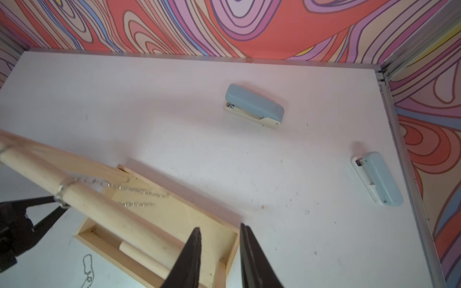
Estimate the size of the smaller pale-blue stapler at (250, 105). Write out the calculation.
True size ≈ 14.2 cm
Endpoints: (225, 95), (282, 118)
Size in pixels = √((282 − 225)² + (118 − 95)²) = 61 px
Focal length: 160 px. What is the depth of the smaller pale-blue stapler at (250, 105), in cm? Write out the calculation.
Depth = focal length × true size ÷ size in pixels = 160 × 14.2 ÷ 61 = 37.2 cm
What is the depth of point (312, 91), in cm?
44.6
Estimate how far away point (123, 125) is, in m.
0.431
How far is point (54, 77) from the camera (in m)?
0.492
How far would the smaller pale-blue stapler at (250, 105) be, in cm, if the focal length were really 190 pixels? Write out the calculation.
Depth = focal length × true size ÷ size in pixels = 190 × 14.2 ÷ 61 = 44.2 cm
